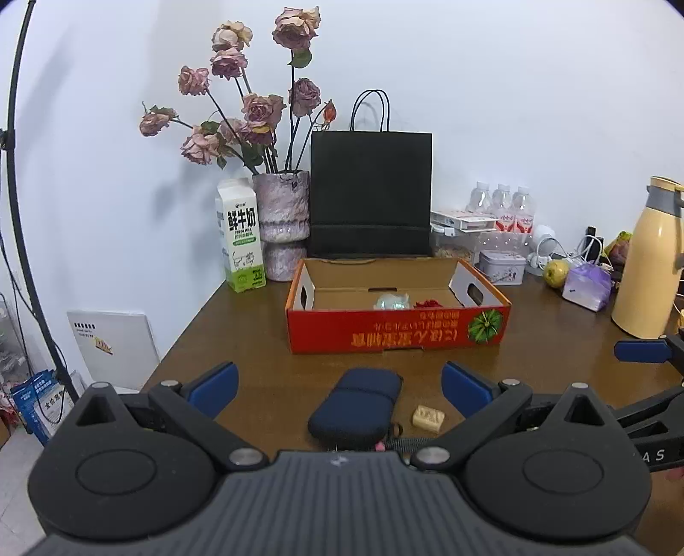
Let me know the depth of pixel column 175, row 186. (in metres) approximately 0.731 m
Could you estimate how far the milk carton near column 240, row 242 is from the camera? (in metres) approximately 0.620 m
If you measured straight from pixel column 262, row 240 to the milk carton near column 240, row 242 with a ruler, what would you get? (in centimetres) approximately 5.8 cm
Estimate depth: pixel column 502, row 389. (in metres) approximately 0.095 m
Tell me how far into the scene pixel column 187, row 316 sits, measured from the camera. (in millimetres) approximately 872 mm
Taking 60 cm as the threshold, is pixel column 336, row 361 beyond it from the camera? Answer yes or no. no
